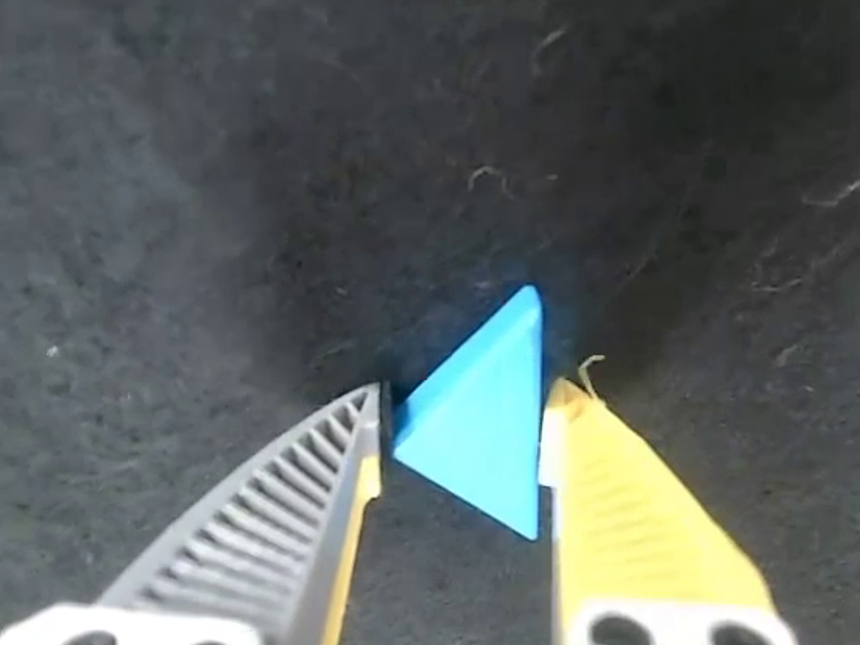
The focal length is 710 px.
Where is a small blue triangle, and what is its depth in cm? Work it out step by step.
Position in the image: (482, 416)
Endpoints: (395, 409), (540, 413)
Size in the image = sqrt((540 - 395)^2 + (413 - 409)^2) = 145 px
Actual size ≈ 2.7 cm
Depth = focal length * actual size / size in the image = 710 * 2.7 / 145 = 13.2 cm
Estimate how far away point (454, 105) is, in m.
0.10
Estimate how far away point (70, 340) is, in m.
0.12
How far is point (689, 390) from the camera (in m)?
0.14
